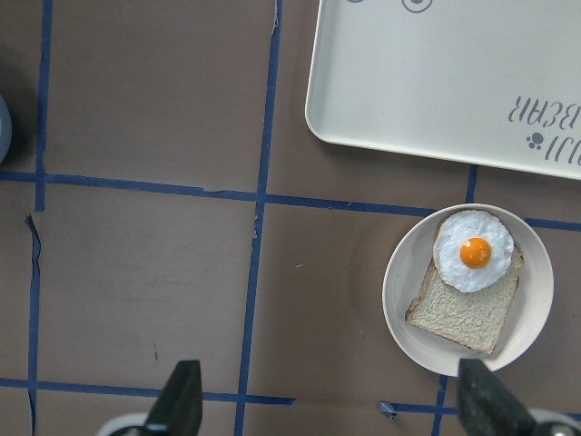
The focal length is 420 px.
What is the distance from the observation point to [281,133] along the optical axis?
466 millimetres

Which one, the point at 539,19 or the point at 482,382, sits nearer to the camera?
the point at 482,382

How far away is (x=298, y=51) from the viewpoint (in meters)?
0.458

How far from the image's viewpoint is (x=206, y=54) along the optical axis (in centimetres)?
45.3

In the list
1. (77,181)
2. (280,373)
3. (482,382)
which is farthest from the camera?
(280,373)

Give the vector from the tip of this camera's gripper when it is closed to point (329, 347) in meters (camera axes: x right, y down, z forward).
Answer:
(0.030, 0.093, 0.335)

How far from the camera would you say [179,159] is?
463mm

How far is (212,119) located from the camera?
46.0 cm

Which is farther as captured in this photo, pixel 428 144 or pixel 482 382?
pixel 428 144

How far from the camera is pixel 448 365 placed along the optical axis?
486 millimetres

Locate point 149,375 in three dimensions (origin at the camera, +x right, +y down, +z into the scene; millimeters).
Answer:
(-166, 180, 486)

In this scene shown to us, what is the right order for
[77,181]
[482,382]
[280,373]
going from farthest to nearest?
1. [280,373]
2. [77,181]
3. [482,382]

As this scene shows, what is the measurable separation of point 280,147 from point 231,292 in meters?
0.173

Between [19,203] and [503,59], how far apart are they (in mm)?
557

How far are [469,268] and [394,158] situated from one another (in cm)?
14.7

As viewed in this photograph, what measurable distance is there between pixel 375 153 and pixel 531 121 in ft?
0.602

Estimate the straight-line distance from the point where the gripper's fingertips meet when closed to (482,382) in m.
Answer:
0.056

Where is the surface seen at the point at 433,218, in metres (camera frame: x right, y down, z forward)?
(0.153, -0.001, 0.460)

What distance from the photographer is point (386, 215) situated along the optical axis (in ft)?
1.585

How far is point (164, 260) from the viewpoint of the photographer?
473 mm

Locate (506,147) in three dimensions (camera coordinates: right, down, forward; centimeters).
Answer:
(24.4, -8.2, 48.1)

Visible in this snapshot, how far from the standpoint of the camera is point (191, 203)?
1.536 ft

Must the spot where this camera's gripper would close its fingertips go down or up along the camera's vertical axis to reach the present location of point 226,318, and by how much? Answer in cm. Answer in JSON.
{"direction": "down", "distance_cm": 5.6}

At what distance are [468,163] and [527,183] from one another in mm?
81

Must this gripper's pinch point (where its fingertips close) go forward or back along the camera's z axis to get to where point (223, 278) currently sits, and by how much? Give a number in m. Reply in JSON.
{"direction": "forward", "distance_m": 0.319}

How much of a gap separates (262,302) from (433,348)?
20.7 centimetres

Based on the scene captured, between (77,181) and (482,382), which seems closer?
(482,382)
